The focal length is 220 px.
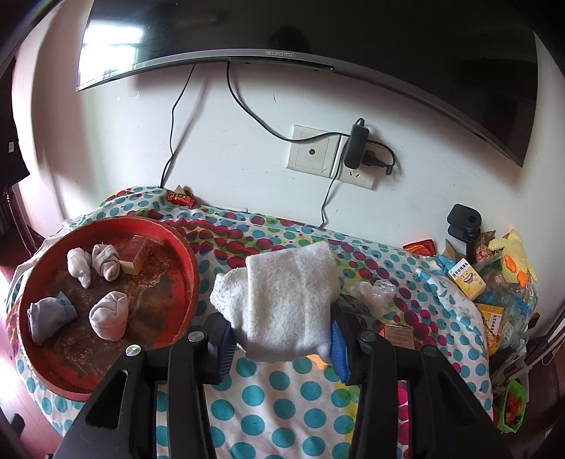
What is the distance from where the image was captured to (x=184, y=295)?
0.895 feet

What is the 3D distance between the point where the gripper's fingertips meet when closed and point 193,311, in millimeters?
140

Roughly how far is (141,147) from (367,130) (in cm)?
48.8

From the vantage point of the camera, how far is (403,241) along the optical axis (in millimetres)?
446

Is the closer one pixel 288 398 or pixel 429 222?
pixel 288 398

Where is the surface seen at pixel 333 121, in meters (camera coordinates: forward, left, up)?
(0.333, -0.090, 0.206)

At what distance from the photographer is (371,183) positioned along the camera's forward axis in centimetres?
38.0

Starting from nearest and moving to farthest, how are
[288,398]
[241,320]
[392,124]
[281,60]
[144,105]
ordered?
1. [241,320]
2. [288,398]
3. [281,60]
4. [392,124]
5. [144,105]

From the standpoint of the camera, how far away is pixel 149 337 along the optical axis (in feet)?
0.693

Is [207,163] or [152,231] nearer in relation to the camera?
[152,231]

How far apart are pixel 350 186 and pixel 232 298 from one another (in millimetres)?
373

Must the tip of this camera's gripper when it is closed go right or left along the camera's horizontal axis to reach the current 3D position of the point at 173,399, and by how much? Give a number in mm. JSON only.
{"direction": "left", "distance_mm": 31}

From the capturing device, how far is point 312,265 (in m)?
0.103

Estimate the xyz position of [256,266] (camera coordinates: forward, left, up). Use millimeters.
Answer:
(96, 11, -12)

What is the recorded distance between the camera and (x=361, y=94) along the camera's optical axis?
0.968 ft

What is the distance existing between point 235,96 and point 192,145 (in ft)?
0.459

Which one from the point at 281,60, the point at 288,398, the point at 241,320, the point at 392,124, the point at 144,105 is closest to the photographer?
the point at 241,320

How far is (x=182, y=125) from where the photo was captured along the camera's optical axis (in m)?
0.372

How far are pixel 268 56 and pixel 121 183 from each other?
516 mm

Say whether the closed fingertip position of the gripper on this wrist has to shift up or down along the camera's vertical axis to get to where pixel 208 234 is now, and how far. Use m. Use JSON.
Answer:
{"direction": "up", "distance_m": 0.047}

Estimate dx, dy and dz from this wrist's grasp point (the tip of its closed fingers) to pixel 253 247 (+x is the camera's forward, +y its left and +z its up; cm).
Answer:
(25.1, 5.0, 2.3)

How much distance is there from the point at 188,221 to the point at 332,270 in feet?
1.233

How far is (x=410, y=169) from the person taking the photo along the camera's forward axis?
353mm

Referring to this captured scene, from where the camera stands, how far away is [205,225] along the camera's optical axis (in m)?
0.397

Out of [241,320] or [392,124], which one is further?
[392,124]

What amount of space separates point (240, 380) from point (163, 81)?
1.759ft

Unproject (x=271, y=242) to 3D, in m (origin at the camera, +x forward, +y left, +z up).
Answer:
(0.400, 0.020, -0.004)
